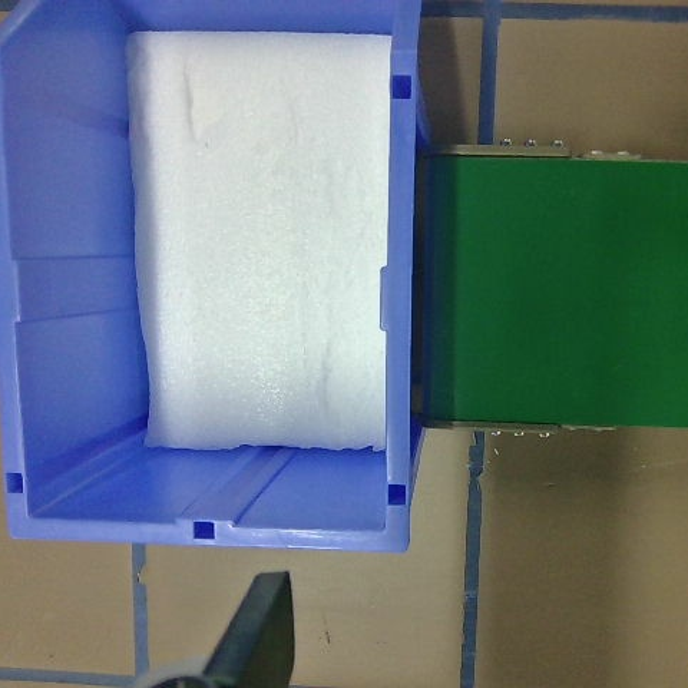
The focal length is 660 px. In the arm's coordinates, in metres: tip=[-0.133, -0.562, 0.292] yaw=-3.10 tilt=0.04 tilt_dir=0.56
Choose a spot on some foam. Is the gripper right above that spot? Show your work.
Foam: at (260, 129)
Spot straight below the gripper: (474, 399)
Gap right in the picture ≈ -0.129 m
Gap up in the picture ≈ 0.156 m
Picture right, in the arm's axes = (cos(yaw), sin(yaw)) = (cos(-3.10), sin(-3.10)) = (-0.999, -0.042)
Picture up, in the arm's axes = (-sin(yaw), cos(yaw)) = (0.042, -0.999)
Move = gap right × picture right + gap up × picture up = -0.129 × (-0.999, -0.042) + 0.156 × (0.042, -0.999) = (0.135, -0.150) m
Goal = tip + move = (-0.133, -0.562) + (0.135, -0.150) = (0.002, -0.712) m
Distance to move = √(0.135² + (-0.150)²) = 0.202 m
Lined up (within 0.02 m)? 0.202 ≥ 0.02, so no
